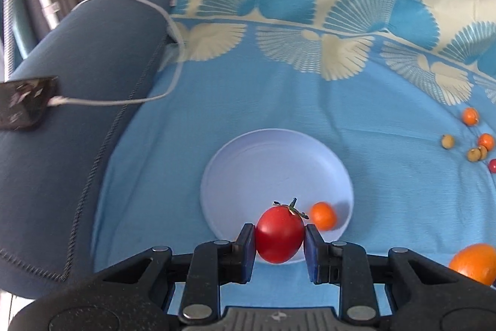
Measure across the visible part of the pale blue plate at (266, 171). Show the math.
Real size ≈ 19.7 cm
Edge pixels: (200, 184), (352, 185)
Size in the image = √((352 − 200)² + (185 − 184)²) = 152 px
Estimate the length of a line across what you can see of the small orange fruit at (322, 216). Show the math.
Real size ≈ 3.8 cm
Edge pixels: (316, 203), (330, 230)
Size in the image = √((330 − 316)² + (230 − 203)²) = 30 px
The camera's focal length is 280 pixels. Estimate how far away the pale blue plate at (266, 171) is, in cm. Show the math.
Depth = focal length × real size ÷ size in the image = 280 × 19.7 ÷ 152 = 36.3 cm
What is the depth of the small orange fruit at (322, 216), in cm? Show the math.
Depth = focal length × real size ÷ size in the image = 280 × 3.8 ÷ 30 = 35.5 cm
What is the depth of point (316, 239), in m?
0.119
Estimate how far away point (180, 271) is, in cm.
9.2
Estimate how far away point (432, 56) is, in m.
0.549
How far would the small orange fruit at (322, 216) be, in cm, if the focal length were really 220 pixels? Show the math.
Depth = focal length × real size ÷ size in the image = 220 × 3.8 ÷ 30 = 27.9 cm
